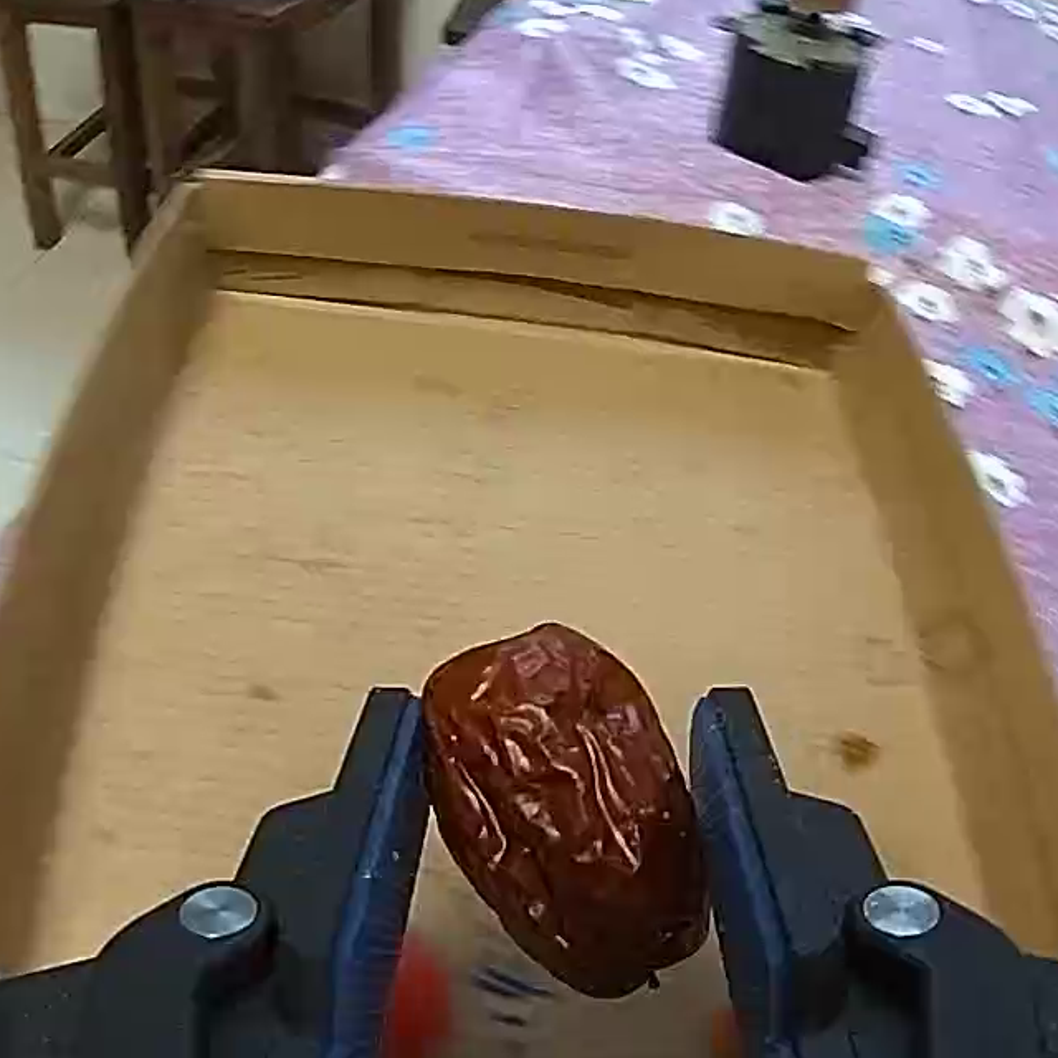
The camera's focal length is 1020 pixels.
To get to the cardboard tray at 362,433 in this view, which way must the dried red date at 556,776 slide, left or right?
Left
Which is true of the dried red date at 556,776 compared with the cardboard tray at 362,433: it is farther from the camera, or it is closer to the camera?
Closer
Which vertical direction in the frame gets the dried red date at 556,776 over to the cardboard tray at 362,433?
Up
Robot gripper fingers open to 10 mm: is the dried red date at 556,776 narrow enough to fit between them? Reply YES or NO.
NO
